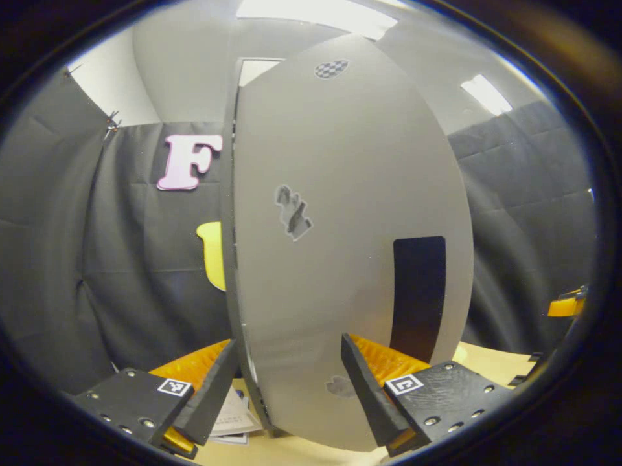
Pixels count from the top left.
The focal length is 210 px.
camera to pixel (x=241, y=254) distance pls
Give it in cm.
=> 27 cm
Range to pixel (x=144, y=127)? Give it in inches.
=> 27 in
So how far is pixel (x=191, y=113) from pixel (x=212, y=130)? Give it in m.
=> 1.71 m
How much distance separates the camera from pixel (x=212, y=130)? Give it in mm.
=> 901 mm
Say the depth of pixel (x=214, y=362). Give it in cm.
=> 9 cm
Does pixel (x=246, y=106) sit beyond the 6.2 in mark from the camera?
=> yes
